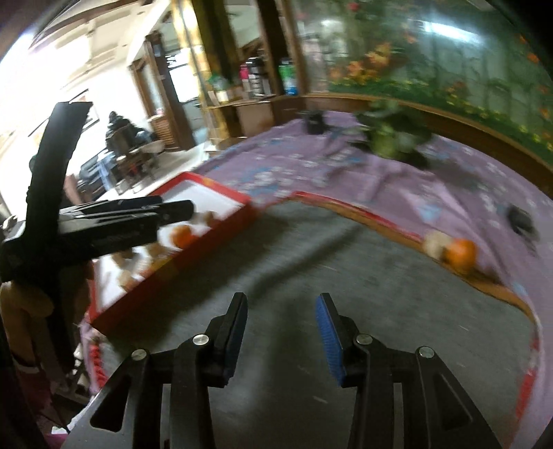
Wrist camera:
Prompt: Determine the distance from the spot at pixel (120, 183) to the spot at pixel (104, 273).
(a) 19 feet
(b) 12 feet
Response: b

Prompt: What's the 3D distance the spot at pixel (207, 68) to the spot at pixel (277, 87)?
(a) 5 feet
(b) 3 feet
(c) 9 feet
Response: b

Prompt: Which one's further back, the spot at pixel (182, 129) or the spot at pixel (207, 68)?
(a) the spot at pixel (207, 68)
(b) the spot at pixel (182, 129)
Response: b

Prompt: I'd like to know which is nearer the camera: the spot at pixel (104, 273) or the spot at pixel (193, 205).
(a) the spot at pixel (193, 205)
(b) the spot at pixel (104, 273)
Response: a

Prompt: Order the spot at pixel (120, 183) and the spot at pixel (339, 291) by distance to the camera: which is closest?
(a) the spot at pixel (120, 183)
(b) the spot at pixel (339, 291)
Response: b

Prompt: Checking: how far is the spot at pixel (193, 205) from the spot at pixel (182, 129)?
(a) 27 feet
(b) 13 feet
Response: b

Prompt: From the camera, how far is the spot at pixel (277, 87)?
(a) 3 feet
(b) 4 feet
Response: b

